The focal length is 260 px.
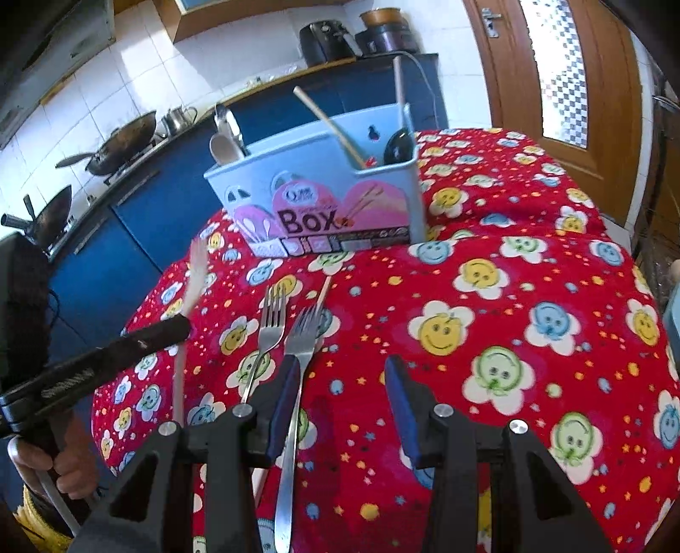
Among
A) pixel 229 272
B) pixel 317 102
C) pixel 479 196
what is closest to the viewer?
pixel 479 196

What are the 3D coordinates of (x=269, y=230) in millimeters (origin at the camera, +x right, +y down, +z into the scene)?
(-68, -62, 238)

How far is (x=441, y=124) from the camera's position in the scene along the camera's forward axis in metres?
1.199

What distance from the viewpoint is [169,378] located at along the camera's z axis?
0.654 feet

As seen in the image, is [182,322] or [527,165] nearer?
[182,322]

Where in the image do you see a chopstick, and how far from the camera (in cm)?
(324,293), 20.0 cm

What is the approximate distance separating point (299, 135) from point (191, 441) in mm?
249

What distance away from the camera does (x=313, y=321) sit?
0.183 metres

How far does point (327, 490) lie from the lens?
0.349 feet

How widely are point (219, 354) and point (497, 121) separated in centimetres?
157.8

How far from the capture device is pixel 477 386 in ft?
0.385

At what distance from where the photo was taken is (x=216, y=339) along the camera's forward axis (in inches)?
8.35

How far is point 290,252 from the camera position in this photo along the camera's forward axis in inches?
10.02

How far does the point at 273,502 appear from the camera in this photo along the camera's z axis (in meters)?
0.107

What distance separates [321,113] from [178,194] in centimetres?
63.1

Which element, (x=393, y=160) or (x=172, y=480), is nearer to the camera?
(x=172, y=480)

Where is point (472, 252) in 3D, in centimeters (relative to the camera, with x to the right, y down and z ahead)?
(10.0, -3.3, 17.8)

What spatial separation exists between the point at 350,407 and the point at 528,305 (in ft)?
0.417

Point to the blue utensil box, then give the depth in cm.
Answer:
(323, 200), 19.8 cm
